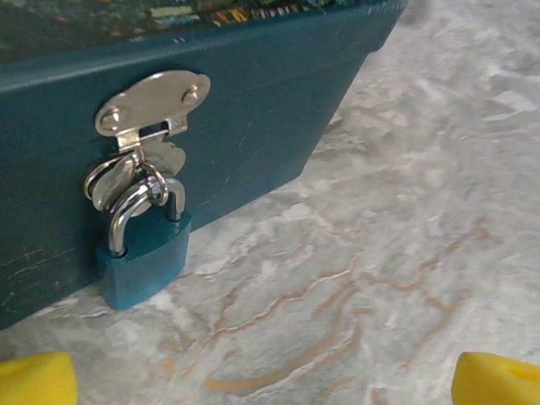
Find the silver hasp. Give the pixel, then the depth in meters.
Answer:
(152, 108), 0.075 meters

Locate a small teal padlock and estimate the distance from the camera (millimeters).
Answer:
(146, 265), 102 millimeters

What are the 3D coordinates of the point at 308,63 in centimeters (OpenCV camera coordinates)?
(0.9, -3.2, 10.1)

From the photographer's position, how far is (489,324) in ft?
0.505

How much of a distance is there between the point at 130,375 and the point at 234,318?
0.032 m

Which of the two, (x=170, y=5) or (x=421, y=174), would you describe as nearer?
(x=170, y=5)

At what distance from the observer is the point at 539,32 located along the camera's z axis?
1.219 feet

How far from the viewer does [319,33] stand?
95mm

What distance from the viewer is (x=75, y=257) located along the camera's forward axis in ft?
0.323

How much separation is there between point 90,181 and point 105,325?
4.9cm

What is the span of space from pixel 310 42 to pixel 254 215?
6.9 cm

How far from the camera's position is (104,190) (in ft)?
0.270

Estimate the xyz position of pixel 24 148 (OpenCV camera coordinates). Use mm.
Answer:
(-37, -8, 63)

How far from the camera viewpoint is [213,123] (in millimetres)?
96

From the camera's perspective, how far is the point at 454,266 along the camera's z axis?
0.166 m

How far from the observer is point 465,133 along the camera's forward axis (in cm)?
23.0

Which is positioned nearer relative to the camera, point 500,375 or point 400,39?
point 500,375

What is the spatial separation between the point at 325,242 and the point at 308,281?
19 millimetres

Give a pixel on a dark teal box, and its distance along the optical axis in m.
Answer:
(3, 173), 0.064 m

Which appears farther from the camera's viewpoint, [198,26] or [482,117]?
[482,117]
